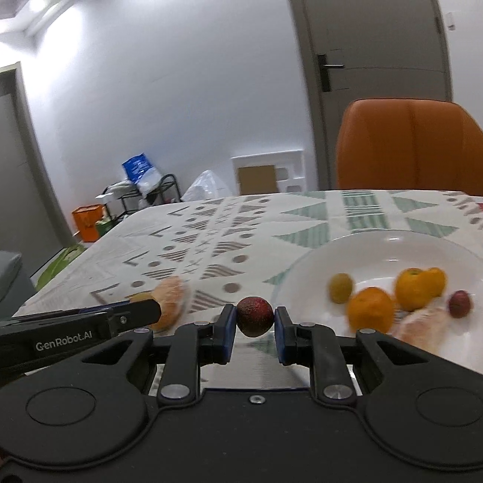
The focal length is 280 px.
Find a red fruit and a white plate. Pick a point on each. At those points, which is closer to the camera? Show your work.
Red fruit: pixel (254, 312), depth ≈ 13.0 cm
White plate: pixel (479, 343), depth ≈ 15.3 cm
Compare the depths: 13.0 < 15.3
Closer to the camera: red fruit
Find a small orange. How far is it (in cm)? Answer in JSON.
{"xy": [370, 309], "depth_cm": 19.1}
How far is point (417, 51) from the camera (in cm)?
107.0
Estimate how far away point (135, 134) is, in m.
1.80
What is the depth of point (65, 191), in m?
2.23
